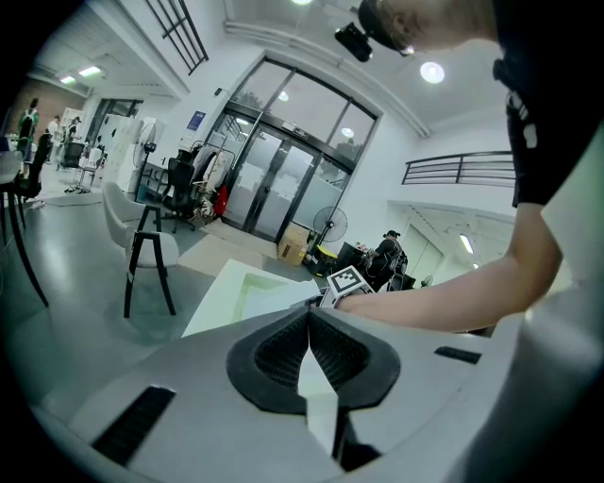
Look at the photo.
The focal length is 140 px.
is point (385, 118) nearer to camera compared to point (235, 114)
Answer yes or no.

no

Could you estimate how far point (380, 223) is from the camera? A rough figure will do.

About 12 feet from the camera.

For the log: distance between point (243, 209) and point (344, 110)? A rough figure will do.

About 12 feet.

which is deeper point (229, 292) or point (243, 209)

Point (243, 209) is further.

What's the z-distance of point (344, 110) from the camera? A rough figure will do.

Roughly 10 feet from the viewpoint.

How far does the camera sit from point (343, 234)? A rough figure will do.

10 feet, roughly.

